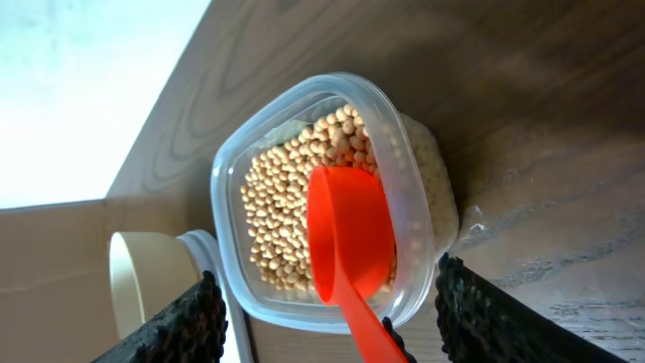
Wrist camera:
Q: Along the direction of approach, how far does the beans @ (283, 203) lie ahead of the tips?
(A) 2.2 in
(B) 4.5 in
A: (B)
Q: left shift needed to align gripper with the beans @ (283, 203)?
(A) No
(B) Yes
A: (B)
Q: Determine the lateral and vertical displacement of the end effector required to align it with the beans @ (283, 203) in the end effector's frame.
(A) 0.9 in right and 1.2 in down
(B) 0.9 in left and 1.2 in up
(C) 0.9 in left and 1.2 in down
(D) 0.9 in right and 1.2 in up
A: (C)
